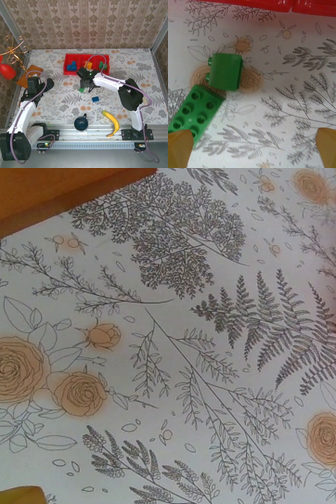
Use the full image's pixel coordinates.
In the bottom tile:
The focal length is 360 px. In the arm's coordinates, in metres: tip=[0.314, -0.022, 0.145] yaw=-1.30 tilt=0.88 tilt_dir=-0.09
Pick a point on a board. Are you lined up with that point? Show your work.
Board: at (22, 183)
Going straight down, the gripper lands at: (137, 503)
Error right in the image ≈ -0.088 m
Error up in the image ≈ 0.184 m
Image right, in the arm's axes = (cos(yaw), sin(yaw)) = (cos(-1.30), sin(-1.30)) = (0.267, -0.964)
Image up, in the arm's axes = (-sin(yaw), cos(yaw)) = (0.964, 0.267)
Move = error right × image right + error up × image up = -0.088 × (0.267, -0.964) + 0.184 × (0.964, 0.267) = (0.154, 0.134) m
Goal = tip + move = (0.314, -0.022) + (0.154, 0.134) = (0.468, 0.112) m
Distance to move = √(0.154² + 0.134²) = 0.204 m
Lined up (within 0.02 m)? 0.204 ≥ 0.02, so no
